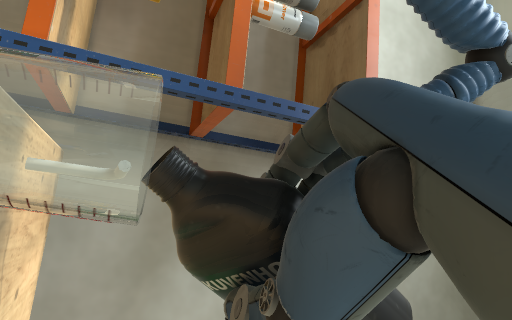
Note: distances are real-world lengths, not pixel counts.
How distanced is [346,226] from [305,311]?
0.044 m

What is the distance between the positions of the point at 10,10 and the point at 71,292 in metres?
0.804

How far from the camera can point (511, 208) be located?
2.82 inches

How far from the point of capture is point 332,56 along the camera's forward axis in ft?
3.593

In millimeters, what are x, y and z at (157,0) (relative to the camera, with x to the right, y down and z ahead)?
(-222, -359, 738)

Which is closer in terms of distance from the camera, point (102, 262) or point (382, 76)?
point (102, 262)

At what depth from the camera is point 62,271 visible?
0.885m

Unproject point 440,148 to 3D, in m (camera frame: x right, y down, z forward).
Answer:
(0.054, -0.003, 0.096)

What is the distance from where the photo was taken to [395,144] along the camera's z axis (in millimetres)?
117

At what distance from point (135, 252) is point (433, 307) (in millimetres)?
1208

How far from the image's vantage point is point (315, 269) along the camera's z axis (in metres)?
0.124

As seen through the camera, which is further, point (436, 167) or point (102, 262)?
point (102, 262)

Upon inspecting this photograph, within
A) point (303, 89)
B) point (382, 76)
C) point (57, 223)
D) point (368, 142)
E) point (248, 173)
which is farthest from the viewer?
point (382, 76)

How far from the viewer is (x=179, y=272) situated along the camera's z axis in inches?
39.31

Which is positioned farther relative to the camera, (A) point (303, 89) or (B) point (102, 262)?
(A) point (303, 89)

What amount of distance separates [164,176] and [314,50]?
3.698ft

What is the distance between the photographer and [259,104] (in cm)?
72.8

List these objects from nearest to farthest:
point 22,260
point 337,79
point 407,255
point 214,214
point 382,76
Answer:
point 407,255 < point 214,214 < point 22,260 < point 337,79 < point 382,76

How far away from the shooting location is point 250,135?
45.31 inches

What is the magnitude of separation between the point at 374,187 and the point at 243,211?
0.107 m

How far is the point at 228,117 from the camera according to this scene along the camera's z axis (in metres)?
1.129

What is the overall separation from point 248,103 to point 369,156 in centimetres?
60.5

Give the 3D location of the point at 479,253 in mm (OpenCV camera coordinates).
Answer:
(52, 22, 76)
